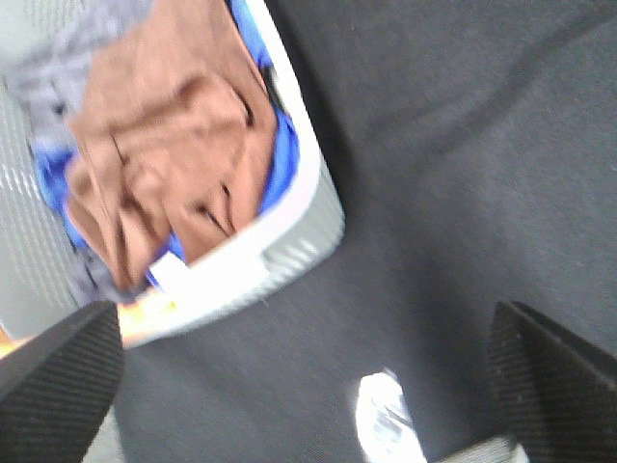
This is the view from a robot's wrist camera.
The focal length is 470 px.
Relative to the gripper, the rust-brown towel located at (x=165, y=145) is on the left.
In the pointing direction, the distance still to close between the jaws and the rust-brown towel located at (x=165, y=145) is 31.8 cm.
